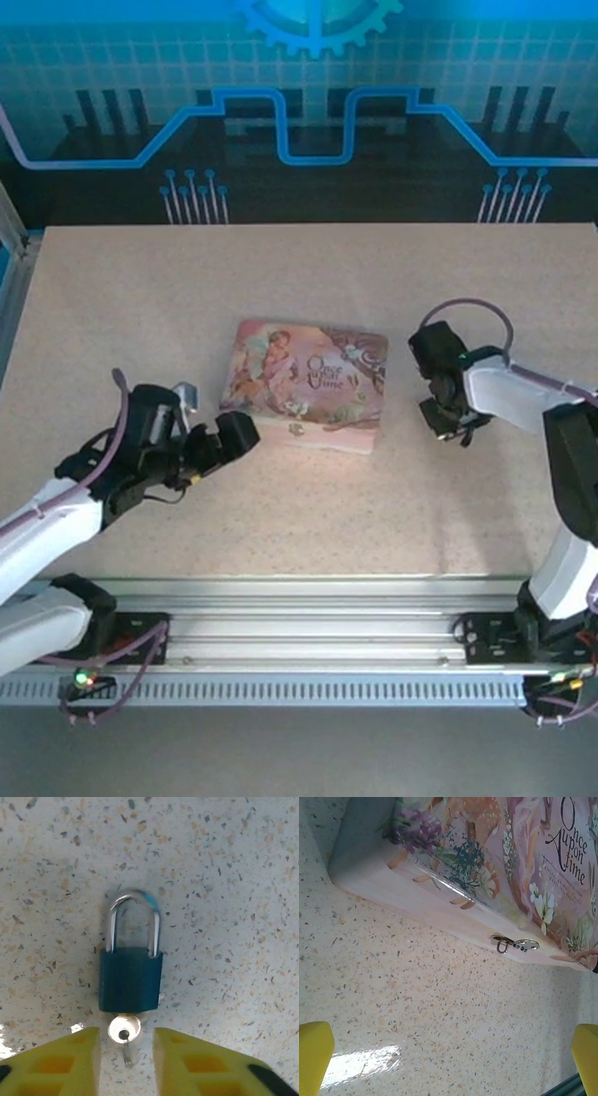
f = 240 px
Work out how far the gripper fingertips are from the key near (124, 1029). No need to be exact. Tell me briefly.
Close to 1cm.
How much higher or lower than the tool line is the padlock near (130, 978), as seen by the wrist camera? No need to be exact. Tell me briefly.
Moving 2cm up aligns it.
